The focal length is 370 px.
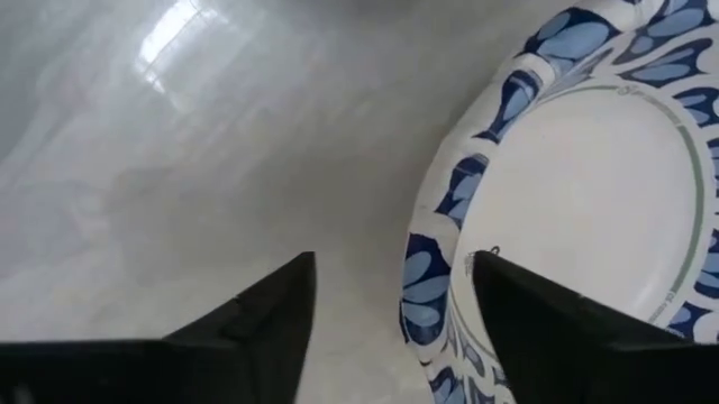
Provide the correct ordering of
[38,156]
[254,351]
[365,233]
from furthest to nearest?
[365,233], [38,156], [254,351]

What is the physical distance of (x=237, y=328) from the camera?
62mm

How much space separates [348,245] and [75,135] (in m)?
0.092

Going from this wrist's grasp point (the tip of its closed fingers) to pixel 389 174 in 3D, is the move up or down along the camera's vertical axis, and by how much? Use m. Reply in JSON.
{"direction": "up", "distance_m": 0.031}

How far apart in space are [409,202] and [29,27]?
12.5 cm

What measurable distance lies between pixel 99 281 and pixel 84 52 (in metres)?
0.068

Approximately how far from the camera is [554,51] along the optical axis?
9.9cm

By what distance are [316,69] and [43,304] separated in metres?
0.113

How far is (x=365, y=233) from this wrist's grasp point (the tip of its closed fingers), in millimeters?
32

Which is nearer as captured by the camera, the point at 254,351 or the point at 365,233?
the point at 254,351

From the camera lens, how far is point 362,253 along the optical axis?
14.1 centimetres

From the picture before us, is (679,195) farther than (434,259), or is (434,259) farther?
(679,195)

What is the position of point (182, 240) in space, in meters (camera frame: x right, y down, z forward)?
(-0.060, 0.012, 0.119)

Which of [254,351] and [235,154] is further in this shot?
[235,154]

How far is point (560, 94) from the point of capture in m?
0.138

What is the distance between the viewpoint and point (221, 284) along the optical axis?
127 millimetres

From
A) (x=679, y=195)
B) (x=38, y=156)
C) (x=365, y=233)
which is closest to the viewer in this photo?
(x=38, y=156)

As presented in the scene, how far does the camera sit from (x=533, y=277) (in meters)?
0.085

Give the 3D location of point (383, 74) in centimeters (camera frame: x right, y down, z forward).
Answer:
(0.7, -4.6, 12.9)

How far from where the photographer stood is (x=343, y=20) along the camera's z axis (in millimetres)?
120

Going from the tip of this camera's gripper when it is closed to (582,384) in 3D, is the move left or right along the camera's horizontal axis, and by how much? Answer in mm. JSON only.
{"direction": "right", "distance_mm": 27}

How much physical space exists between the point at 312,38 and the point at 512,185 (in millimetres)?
93

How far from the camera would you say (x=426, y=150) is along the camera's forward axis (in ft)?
0.462

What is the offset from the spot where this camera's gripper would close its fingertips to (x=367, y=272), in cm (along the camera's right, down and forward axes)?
(-0.8, 0.7, 3.4)

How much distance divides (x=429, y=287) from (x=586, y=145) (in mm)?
100

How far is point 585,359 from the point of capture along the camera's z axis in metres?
0.060

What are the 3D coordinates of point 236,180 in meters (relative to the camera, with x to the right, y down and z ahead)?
(-0.042, -0.009, 0.120)
